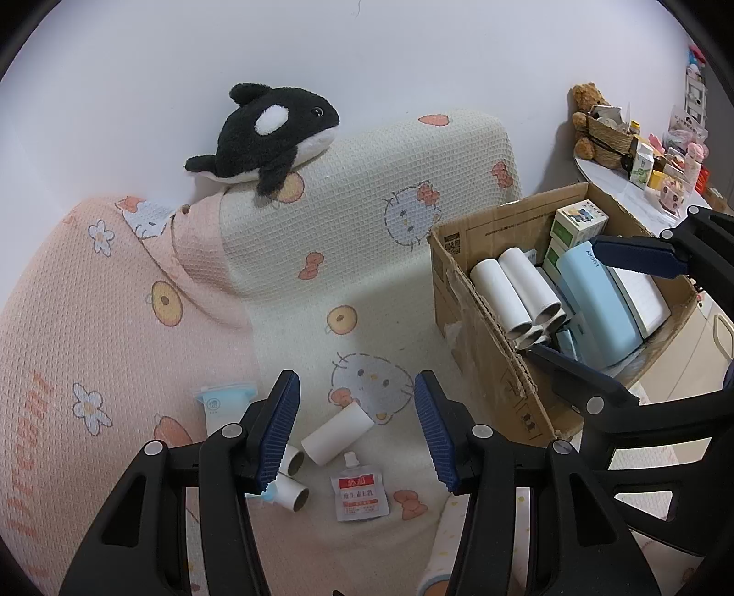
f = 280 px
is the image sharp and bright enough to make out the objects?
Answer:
Yes, it's evenly lit and mostly clear, with dark corners from the wide-angle lens.
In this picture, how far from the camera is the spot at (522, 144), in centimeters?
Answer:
about 57.8 centimetres
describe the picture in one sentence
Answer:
A black gripper faces a Hello Kitty blanket with white tubes, a pouch with a red label and a plush orca on it, next to an open box holding more tubes and other items.
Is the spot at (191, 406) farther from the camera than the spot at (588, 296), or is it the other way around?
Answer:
the spot at (191, 406)
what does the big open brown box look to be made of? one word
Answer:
Cardboard
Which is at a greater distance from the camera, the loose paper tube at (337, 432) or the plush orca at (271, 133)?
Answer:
the loose paper tube
